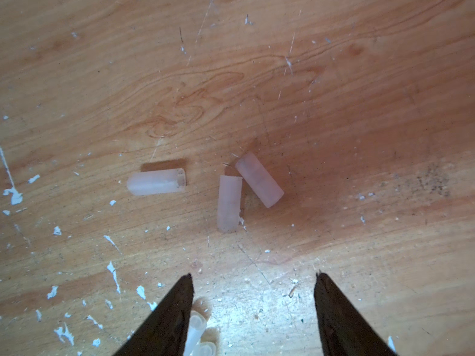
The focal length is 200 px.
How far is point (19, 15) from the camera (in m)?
0.165
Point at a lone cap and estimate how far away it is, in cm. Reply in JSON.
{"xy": [157, 182], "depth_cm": 14.1}
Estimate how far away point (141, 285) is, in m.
0.153
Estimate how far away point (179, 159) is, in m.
0.152
